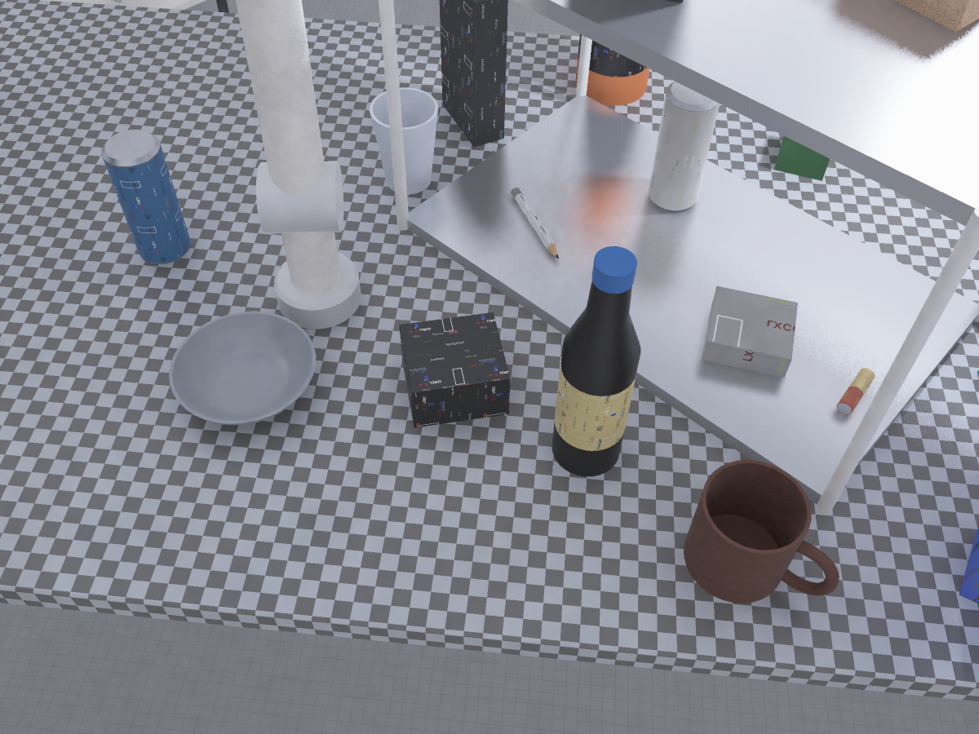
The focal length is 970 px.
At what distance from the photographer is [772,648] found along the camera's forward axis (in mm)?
737

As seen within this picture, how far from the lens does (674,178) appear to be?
38.90 inches

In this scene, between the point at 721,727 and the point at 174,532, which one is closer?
the point at 174,532

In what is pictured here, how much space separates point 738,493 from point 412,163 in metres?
0.488

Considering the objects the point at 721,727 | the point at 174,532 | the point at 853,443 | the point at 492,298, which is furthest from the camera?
the point at 721,727

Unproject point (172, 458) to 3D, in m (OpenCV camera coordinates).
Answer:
(-0.275, 0.080, 0.839)

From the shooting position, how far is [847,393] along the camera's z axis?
2.818 ft

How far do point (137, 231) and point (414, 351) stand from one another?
1.051 ft

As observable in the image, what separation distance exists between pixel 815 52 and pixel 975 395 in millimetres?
407

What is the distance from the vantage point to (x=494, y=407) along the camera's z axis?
0.860 meters

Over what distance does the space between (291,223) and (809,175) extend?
0.592 m

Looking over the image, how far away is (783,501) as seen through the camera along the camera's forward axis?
75.7 centimetres

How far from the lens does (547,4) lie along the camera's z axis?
0.698 m

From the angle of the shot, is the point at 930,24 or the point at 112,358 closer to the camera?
the point at 930,24

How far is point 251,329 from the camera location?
909 mm

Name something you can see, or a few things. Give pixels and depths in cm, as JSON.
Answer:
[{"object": "box", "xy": [750, 331], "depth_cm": 88.4}, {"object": "cup", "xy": [414, 137], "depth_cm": 99.0}]

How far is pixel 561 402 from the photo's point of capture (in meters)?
0.780

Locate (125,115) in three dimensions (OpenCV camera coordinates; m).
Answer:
(-0.430, -0.297, 1.140)
